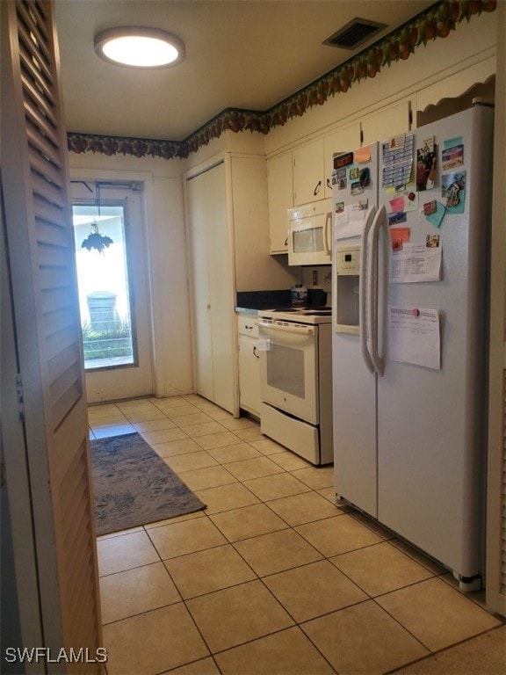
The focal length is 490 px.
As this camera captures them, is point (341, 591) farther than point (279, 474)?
No

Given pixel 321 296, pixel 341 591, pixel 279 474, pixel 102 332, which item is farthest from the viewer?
pixel 102 332

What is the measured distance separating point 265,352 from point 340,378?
125 centimetres

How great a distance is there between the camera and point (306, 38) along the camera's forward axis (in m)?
2.77

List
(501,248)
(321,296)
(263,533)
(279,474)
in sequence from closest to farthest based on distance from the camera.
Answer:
(501,248)
(263,533)
(279,474)
(321,296)

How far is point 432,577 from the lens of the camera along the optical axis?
2057 millimetres

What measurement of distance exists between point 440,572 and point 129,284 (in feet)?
12.9

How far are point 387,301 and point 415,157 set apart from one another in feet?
1.95

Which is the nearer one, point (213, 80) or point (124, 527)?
point (124, 527)

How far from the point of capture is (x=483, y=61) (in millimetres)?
2258

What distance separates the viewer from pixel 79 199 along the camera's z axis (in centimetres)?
474

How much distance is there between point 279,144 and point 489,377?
2822 millimetres

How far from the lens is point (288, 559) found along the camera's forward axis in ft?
7.30

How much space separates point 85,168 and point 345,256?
3.21 m

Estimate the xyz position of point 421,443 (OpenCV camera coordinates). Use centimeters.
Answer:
(70, 44, 205)

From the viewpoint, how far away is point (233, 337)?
4.30 metres

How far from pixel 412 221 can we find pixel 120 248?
11.8 ft

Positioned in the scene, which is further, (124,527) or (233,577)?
(124,527)

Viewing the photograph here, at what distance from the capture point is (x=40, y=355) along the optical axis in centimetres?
91

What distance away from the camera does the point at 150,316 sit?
202 inches

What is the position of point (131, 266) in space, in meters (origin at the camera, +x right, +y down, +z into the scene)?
(-1.24, -0.72, 5.03)

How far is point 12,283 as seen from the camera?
0.87m

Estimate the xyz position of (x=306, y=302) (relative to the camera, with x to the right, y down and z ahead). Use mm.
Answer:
(445, -291, 4145)
